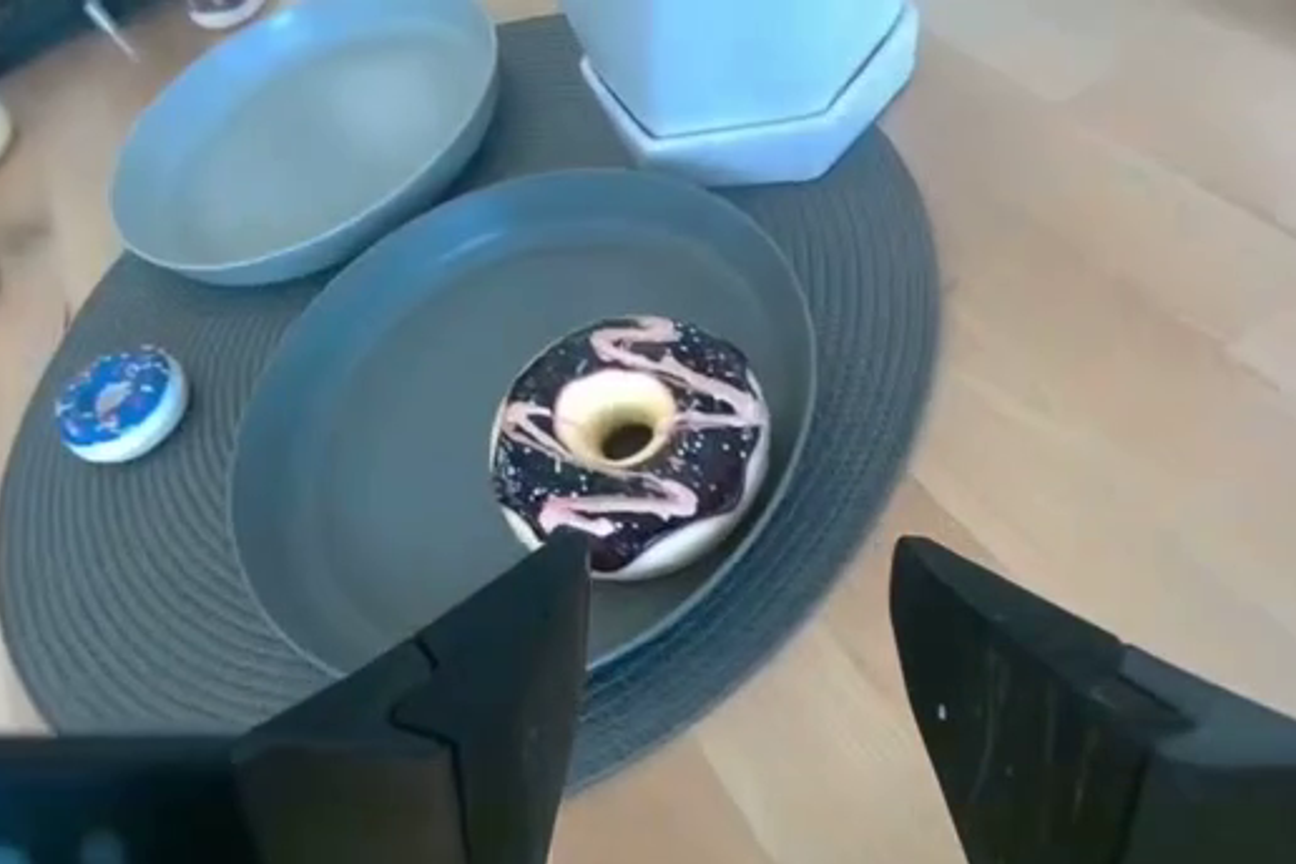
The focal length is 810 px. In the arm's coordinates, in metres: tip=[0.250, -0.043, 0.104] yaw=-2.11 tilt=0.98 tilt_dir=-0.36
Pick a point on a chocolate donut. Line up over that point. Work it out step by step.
Chocolate donut: pixel (631, 425)
Where the gripper would land: (837, 778)
Gap right in the picture ≈ -0.049 m
Gap up in the picture ≈ 0.102 m
Picture right, in the arm's axes = (cos(yaw), sin(yaw)) = (cos(-2.11), sin(-2.11)) = (-0.513, -0.858)
Picture up, in the arm's axes = (-sin(yaw), cos(yaw)) = (0.858, -0.513)
Move = gap right * picture right + gap up * picture up = -0.049 * (-0.513, -0.858) + 0.102 * (0.858, -0.513) = (0.113, -0.010) m
Goal = tip + move = (0.250, -0.043) + (0.113, -0.010) = (0.363, -0.053) m
Length of the move = sqrt(0.113^2 + (-0.010)^2) = 0.113 m
Lined up before the move (within 0.02 m)? 0.113 >= 0.02, so no
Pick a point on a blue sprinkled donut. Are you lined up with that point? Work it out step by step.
Blue sprinkled donut: pixel (124, 400)
Where the gripper would land: (837, 778)
Gap right in the picture ≈ -0.250 m
Gap up in the picture ≈ 0.144 m
Picture right, in the arm's axes = (cos(yaw), sin(yaw)) = (cos(-2.11), sin(-2.11)) = (-0.513, -0.858)
Picture up, in the arm's axes = (-sin(yaw), cos(yaw)) = (0.858, -0.513)
Move = gap right * picture right + gap up * picture up = -0.250 * (-0.513, -0.858) + 0.144 * (0.858, -0.513) = (0.252, 0.141) m
Goal = tip + move = (0.250, -0.043) + (0.252, 0.141) = (0.502, 0.098) m
Length of the move = sqrt(0.252^2 + 0.141^2) = 0.289 m
Lined up (within 0.02 m)? 0.289 >= 0.02, so no
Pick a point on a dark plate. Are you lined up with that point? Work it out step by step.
Dark plate: pixel (367, 526)
Where the gripper would land: (837, 778)
Gap right in the picture ≈ -0.145 m
Gap up in the picture ≈ 0.086 m
Picture right, in the arm's axes = (cos(yaw), sin(yaw)) = (cos(-2.11), sin(-2.11)) = (-0.513, -0.858)
Picture up, in the arm's axes = (-sin(yaw), cos(yaw)) = (0.858, -0.513)
Move = gap right * picture right + gap up * picture up = -0.145 * (-0.513, -0.858) + 0.086 * (0.858, -0.513) = (0.148, 0.080) m
Goal = tip + move = (0.250, -0.043) + (0.148, 0.080) = (0.398, 0.037) m
Length of the move = sqrt(0.148^2 + 0.080^2) = 0.168 m
Lined up (within 0.02 m)? 0.168 >= 0.02, so no
